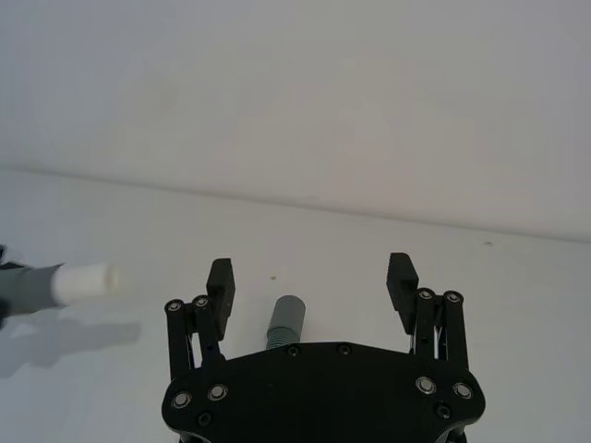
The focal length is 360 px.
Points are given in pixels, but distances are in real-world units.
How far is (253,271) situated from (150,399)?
17.1 centimetres

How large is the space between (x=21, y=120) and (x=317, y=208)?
0.471m

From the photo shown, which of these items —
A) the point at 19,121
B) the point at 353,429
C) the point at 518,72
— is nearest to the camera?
the point at 353,429

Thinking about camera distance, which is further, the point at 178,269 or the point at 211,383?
the point at 178,269

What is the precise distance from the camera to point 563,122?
0.396 m

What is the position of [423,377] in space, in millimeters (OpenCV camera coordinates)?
(37, 46, 107)

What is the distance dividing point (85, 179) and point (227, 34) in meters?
0.335

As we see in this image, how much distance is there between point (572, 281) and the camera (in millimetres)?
410

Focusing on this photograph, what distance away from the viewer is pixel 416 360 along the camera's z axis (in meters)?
0.113

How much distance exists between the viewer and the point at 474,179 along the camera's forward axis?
17.92 inches

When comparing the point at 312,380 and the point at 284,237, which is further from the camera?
the point at 284,237

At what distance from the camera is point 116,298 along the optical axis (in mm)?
374

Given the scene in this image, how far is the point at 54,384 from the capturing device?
0.299 metres

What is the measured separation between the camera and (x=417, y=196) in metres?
0.487

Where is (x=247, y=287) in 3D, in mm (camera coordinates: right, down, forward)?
(-54, 72, 396)

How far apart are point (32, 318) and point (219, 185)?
29.0 centimetres

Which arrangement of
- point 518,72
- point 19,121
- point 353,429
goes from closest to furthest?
point 353,429 → point 518,72 → point 19,121

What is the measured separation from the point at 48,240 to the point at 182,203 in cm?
17.0

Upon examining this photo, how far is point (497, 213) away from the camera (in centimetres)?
47.5

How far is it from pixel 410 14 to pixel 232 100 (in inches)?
9.16

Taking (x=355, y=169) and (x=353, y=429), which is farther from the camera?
(x=355, y=169)

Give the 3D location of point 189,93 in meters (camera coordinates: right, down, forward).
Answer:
(-0.143, -0.170, 0.480)

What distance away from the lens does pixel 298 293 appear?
39.7 cm
